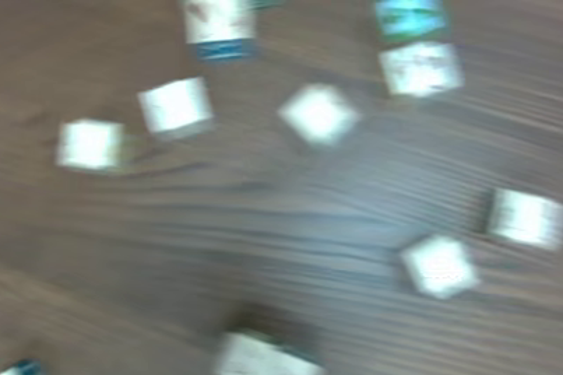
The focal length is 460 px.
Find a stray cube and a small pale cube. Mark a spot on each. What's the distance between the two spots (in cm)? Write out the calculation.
Stray cube: at (528, 221), depth: about 28.7 cm
Small pale cube: at (435, 258), depth: about 29.2 cm
Difference in the image plane: about 6.3 cm
Depth difference = 29.2 - 28.7 = 0.5 cm
Straight-line distance = sqrt(difference in the image plane^2 + depth difference^2) = sqrt(6.3^2 + 0.5^2) = 6.3 cm
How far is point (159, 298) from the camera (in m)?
0.335
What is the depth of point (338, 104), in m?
0.326
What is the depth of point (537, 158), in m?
0.316
